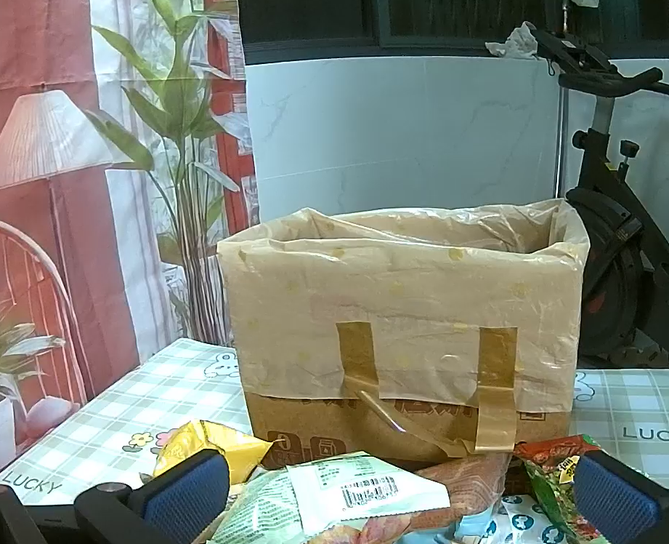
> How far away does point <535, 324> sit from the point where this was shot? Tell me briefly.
Somewhere near 37.5 cm.
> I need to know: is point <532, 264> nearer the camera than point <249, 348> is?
yes
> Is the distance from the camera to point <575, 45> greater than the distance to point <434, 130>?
no
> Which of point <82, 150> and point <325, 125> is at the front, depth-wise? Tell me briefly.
Point <82, 150>, by the look of it.
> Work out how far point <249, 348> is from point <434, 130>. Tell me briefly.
~128.2 cm
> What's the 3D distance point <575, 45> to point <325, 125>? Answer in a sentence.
It's about 76.3 cm.
